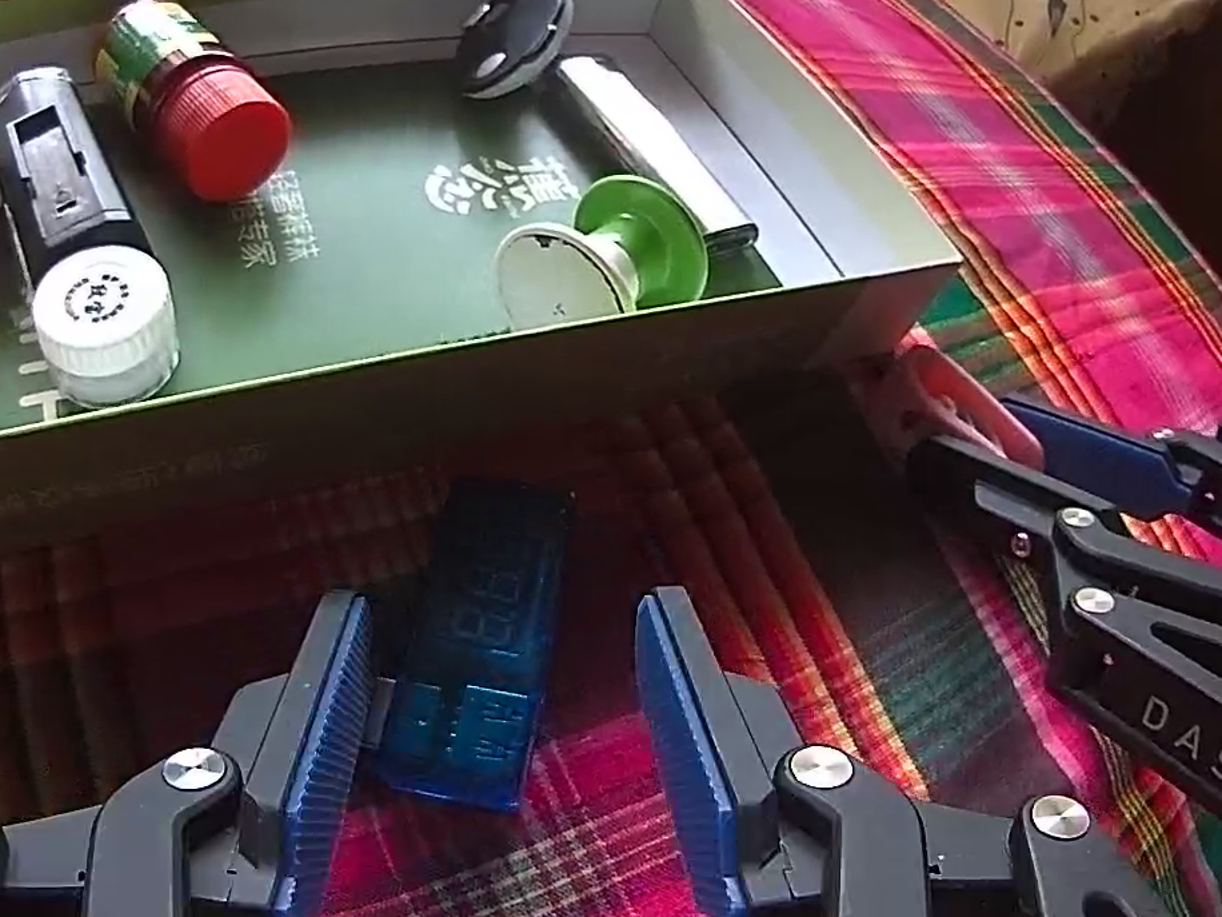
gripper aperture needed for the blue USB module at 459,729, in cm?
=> The span of the blue USB module at 459,729 from edge to edge is 2.2cm.
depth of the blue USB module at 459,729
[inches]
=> The blue USB module at 459,729 sits 4.6in from the camera.
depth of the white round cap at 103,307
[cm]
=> From where the picture was taken, the white round cap at 103,307 is about 13.8cm away.
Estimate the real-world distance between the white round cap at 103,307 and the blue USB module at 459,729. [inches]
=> The direct distance between the white round cap at 103,307 and the blue USB module at 459,729 works out to 3.8in.
